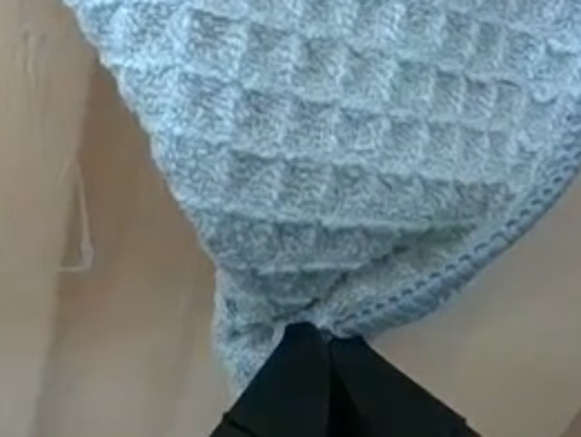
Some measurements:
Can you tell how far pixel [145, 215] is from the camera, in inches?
4.2 in.
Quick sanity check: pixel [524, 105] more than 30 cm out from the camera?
Nope.
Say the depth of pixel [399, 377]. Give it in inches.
3.5 in.
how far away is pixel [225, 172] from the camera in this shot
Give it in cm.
9.3 cm.
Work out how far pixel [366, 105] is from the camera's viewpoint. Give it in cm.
9.6 cm.
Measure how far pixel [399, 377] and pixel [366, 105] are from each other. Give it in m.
0.035 m.
